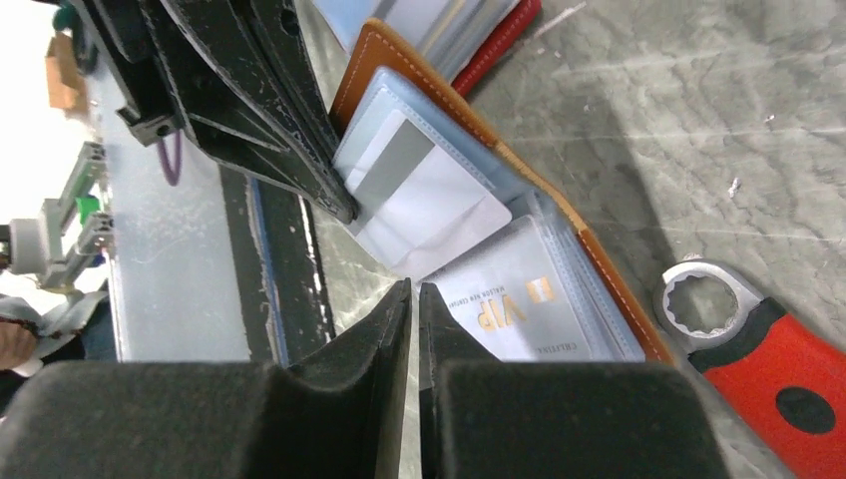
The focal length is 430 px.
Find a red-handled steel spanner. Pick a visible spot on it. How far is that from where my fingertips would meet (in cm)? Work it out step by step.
Where the fingertips would meet: at (414, 292), depth ≈ 14.9 cm
Red-handled steel spanner: at (770, 366), depth ≈ 13.4 cm
Forward = object depth - fingertip depth = 13.4 - 14.9 = -1.5 cm
Right of the fingertips ≈ 11.2 cm
Down from the fingertips ≈ 2.2 cm
Total distance = sqrt(forward^2 + right^2 + down^2) = sqrt((-1.5)^2 + 11.2^2 + 2.2^2) = 11.5 cm
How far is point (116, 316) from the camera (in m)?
0.66
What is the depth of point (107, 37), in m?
0.15
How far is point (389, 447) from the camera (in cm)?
8.4
